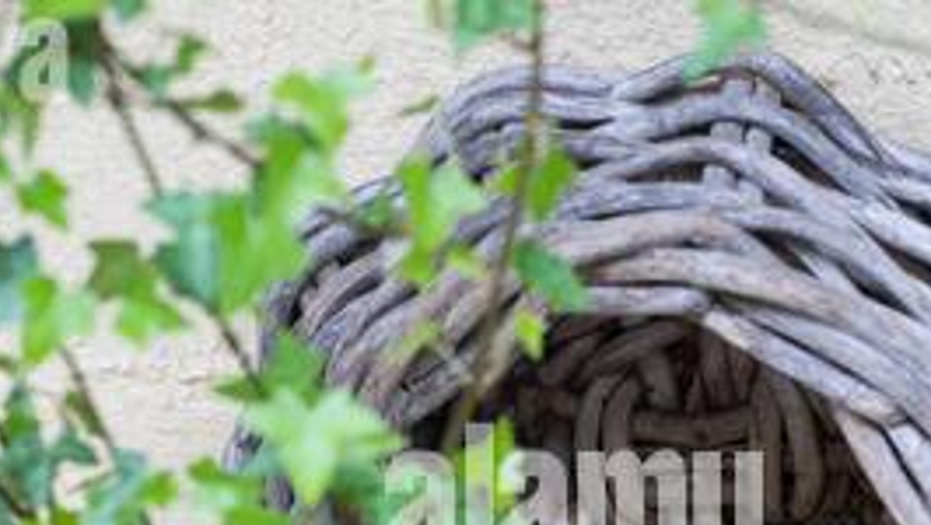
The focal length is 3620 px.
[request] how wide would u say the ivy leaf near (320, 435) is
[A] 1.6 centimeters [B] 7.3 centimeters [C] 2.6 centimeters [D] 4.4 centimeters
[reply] [D]
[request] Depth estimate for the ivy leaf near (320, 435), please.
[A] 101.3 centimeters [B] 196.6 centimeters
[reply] [A]
